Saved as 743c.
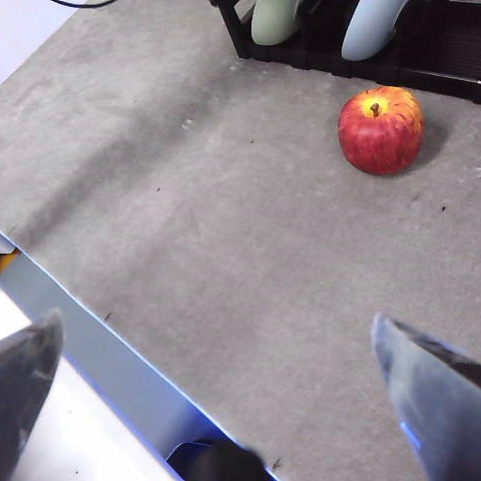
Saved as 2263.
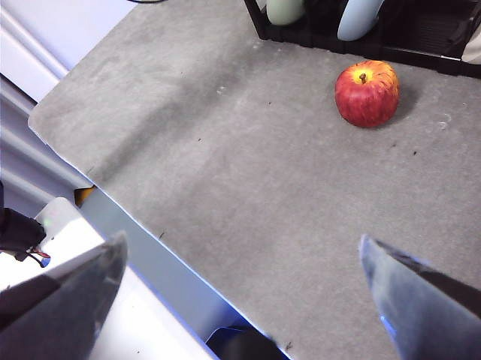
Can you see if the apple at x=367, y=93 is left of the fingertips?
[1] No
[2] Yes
[1]
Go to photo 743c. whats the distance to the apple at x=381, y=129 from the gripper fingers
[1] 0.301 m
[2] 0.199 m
[1]
